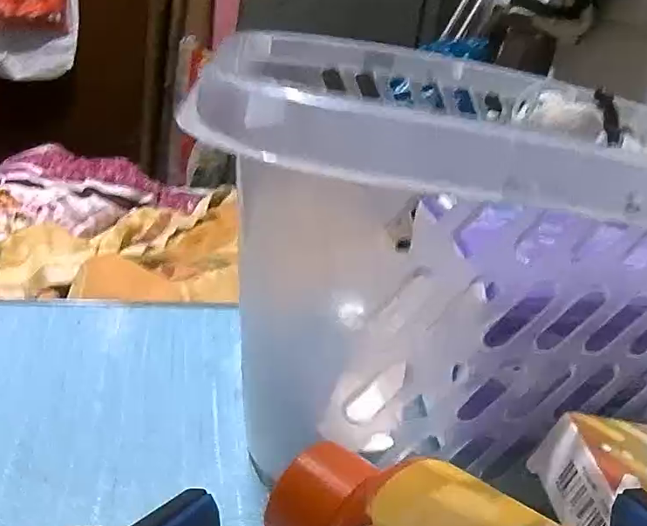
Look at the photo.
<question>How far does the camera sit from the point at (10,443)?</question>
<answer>The camera is 21.3 cm from the point at (10,443).</answer>
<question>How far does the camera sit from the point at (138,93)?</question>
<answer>The camera is 225.1 cm from the point at (138,93).</answer>
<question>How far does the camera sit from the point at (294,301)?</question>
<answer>The camera is 17.6 cm from the point at (294,301).</answer>
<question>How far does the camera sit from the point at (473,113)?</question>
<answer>The camera is 32.0 cm from the point at (473,113).</answer>
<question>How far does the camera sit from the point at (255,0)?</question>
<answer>The camera is 247.3 cm from the point at (255,0).</answer>
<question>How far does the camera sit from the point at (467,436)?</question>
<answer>The camera is 19.9 cm from the point at (467,436).</answer>
